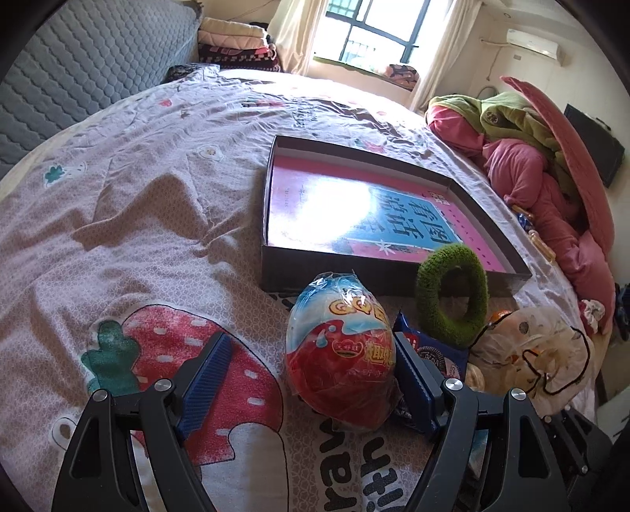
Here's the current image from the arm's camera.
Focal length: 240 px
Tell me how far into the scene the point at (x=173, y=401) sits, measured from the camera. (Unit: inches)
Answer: approx. 2.5in
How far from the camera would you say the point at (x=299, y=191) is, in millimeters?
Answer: approx. 244mm
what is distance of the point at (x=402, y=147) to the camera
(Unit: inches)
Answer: approx. 19.5in
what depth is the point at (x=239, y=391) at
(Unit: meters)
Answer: approx. 0.102m
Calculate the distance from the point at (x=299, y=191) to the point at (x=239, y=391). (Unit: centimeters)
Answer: approx. 20.0cm
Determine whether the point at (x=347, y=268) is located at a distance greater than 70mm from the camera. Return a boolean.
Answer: true
